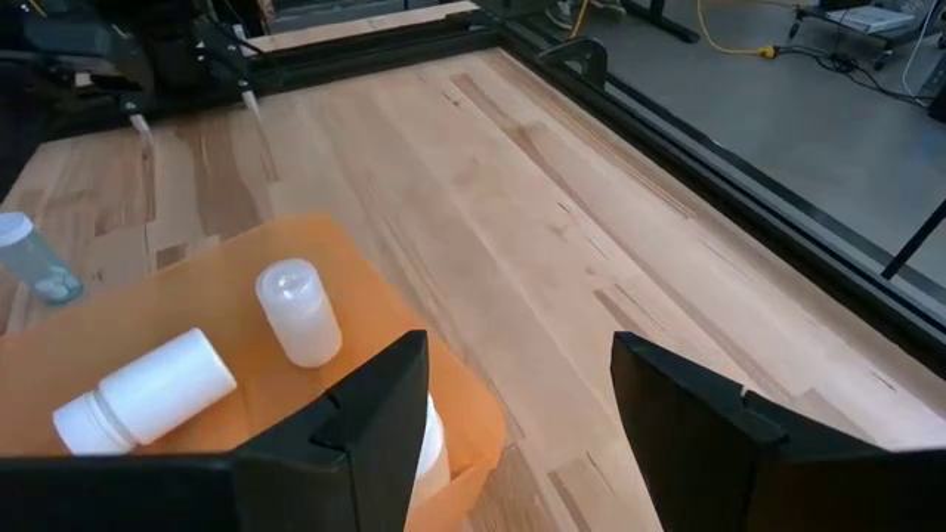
(1) If the goal is to move the gripper toward the bottle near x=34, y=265, is the correct sideways direction left or right? Return JSON.
Solution: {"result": "left"}
(2) Would you say the white cap near x=15, y=220 sits to the left of the gripper? Return JSON.
Solution: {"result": true}
(3) Is it true that advancing the gripper 0.096 m would make its fingertips overshoot the bottle? Return JSON.
Solution: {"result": false}
